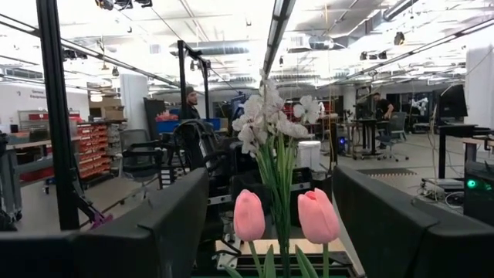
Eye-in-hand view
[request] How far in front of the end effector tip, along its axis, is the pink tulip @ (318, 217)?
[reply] 8cm
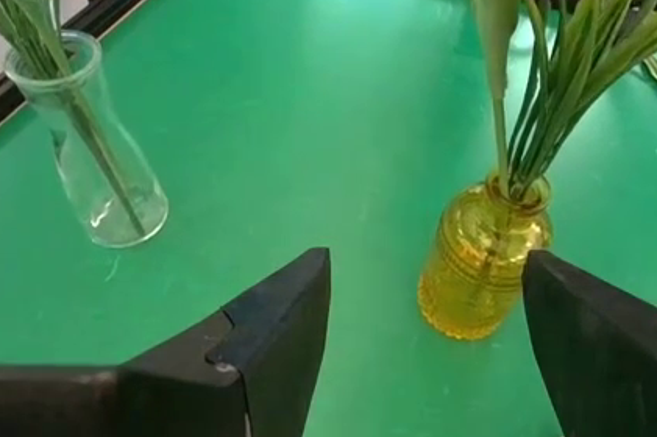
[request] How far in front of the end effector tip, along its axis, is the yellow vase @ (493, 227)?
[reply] 14cm
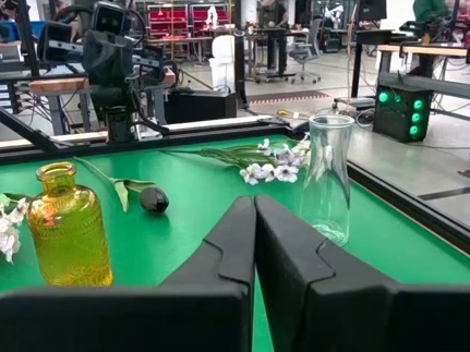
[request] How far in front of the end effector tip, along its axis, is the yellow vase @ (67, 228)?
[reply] 18cm
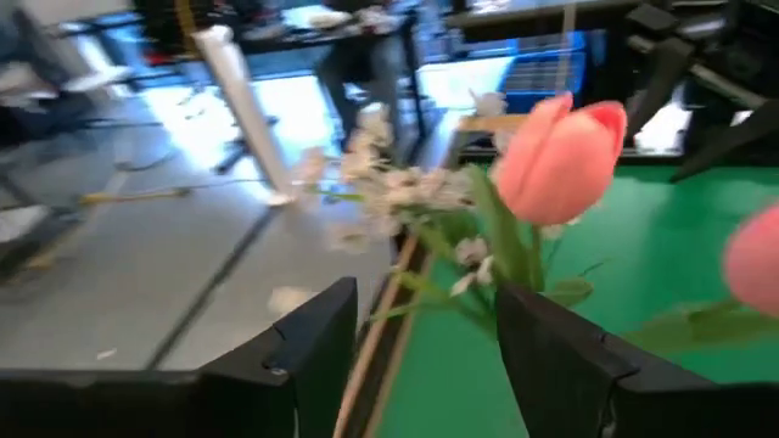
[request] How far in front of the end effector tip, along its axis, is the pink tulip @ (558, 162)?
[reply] 5cm
